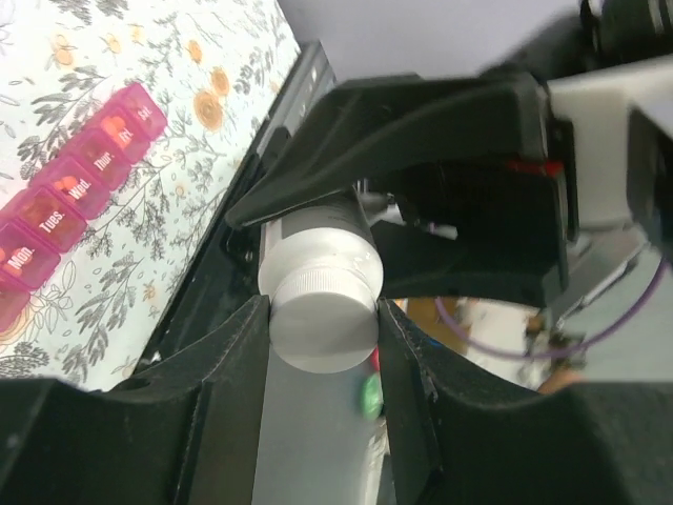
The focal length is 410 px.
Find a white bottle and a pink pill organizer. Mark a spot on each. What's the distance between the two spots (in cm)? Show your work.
White bottle: at (321, 268), depth ≈ 14.1 cm
Pink pill organizer: at (43, 221), depth ≈ 24.7 cm
Gap across the image ≈ 17.2 cm
Depth gap = 24.7 - 14.1 = 10.6 cm
Distance = √(gap across the image² + depth gap²) = √(17.2² + 10.6²) = 20.2 cm
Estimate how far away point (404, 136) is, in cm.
14.6
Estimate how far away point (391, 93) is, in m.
0.162
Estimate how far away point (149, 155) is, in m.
0.346
